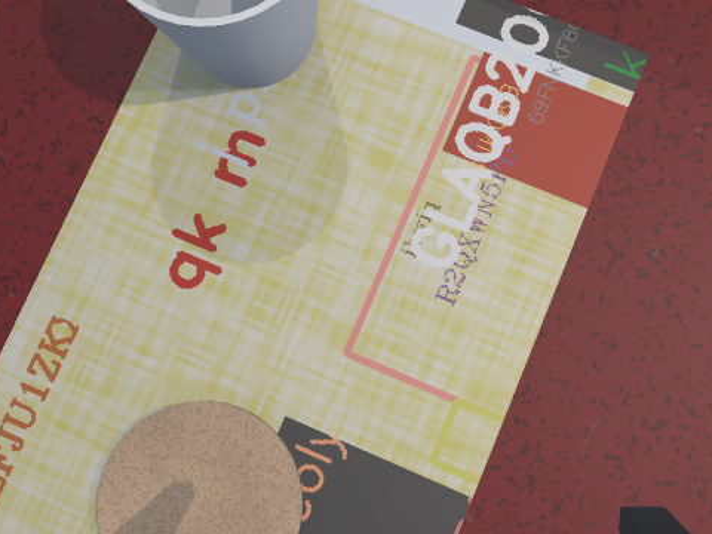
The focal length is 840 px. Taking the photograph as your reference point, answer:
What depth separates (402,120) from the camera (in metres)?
0.388

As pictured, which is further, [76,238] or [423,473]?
[76,238]

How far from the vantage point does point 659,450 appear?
0.360 metres

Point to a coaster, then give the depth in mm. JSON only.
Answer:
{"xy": [200, 475], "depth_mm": 364}

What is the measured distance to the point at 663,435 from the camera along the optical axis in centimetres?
36.1

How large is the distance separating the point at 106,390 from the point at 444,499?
157mm

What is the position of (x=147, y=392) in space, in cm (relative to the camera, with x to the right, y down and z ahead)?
(-9.3, 5.6, 37.4)

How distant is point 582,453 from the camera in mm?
361

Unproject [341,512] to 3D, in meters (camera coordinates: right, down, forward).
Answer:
(-0.006, 0.106, 0.362)

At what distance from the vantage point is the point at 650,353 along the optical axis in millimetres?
366

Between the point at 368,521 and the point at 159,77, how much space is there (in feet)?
0.738

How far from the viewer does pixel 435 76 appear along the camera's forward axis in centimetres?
39.0

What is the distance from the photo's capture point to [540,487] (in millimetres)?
360

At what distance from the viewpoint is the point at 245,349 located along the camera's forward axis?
0.375m

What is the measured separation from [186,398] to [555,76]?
0.734 feet

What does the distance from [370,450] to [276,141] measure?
147 millimetres
